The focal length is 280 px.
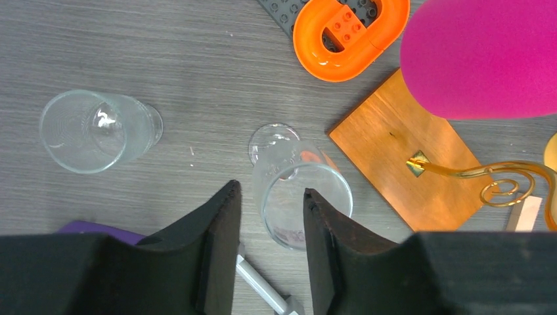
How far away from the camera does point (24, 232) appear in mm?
347

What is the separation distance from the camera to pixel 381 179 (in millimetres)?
352

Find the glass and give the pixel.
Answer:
(289,190)

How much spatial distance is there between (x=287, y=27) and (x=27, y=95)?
0.309 metres

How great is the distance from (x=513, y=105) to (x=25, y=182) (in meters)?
0.464

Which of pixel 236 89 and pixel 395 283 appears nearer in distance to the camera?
pixel 395 283

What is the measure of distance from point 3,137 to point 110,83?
0.458ft

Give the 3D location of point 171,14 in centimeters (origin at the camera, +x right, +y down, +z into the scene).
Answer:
(-12.2, -16.4, 32.1)

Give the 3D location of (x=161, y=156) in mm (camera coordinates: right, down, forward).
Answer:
(-142, -2, 345)

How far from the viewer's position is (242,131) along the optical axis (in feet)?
1.143

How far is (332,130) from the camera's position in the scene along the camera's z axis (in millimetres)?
340

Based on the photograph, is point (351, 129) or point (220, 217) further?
point (351, 129)

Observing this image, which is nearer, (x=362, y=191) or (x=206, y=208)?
(x=206, y=208)

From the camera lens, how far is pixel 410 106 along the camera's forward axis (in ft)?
1.118

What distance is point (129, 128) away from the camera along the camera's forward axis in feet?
0.770

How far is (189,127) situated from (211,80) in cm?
6.2

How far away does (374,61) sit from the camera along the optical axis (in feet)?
1.140

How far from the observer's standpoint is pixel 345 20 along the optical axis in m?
0.308
